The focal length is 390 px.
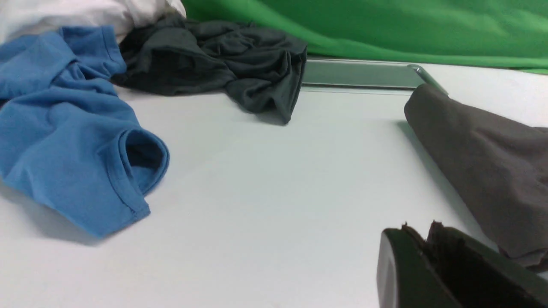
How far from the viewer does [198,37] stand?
0.534 m

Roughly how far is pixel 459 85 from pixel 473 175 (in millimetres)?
297

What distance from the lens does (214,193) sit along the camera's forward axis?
345mm

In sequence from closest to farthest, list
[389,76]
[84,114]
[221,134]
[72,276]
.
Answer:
[72,276]
[84,114]
[221,134]
[389,76]

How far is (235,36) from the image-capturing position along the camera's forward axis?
52.6cm

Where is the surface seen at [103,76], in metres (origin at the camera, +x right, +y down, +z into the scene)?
(-0.192, -0.092, 0.433)

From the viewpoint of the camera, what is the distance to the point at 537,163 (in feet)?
1.239

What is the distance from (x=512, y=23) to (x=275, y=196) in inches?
20.84

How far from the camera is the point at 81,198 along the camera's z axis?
0.287 m

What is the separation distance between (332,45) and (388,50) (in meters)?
0.095

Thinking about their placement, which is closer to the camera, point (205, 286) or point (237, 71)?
point (205, 286)

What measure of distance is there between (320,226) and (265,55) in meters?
0.277

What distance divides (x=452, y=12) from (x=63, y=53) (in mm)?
549

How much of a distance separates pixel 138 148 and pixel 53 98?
93mm

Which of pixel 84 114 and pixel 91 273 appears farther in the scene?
pixel 84 114

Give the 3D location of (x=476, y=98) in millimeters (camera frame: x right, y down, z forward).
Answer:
(292, -88, 567)

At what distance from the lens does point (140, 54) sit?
0.460m

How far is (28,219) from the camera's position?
302mm

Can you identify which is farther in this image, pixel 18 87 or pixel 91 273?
pixel 18 87

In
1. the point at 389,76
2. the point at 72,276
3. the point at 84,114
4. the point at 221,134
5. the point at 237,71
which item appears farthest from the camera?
the point at 389,76

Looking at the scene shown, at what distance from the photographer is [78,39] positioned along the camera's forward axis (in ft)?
1.483

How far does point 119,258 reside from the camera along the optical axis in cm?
28.0

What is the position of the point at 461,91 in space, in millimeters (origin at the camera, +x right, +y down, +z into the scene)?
(279, -101, 583)
